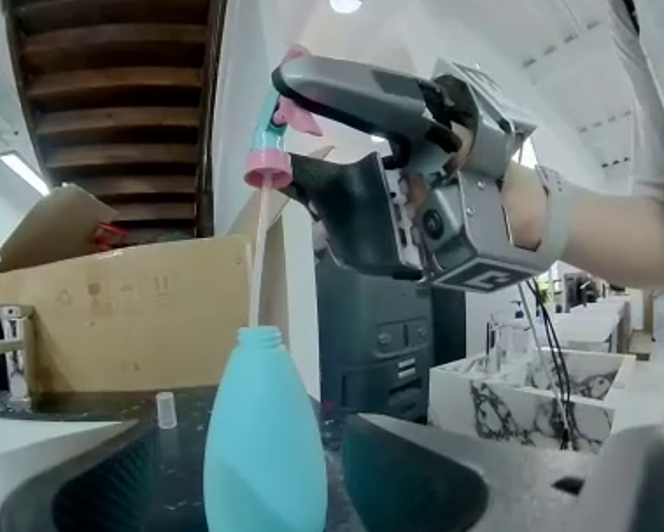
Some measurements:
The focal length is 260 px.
viewer distance to the bottle at (267, 443): 11.3 centimetres.
farthest of the spot at pixel (461, 156) and the spot at pixel (202, 121): The spot at pixel (202, 121).
the spot at pixel (426, 111) camera depth: 13.8 centimetres.
the spot at pixel (134, 112) distance to camera: 130.9 centimetres.
the spot at pixel (493, 303) camera depth: 106.6 centimetres.
the spot at pixel (466, 310)/the spot at pixel (444, 198) closer to camera: The spot at pixel (444, 198).
dist the bottle at (267, 443) to the spot at pixel (444, 198): 16.0 centimetres.
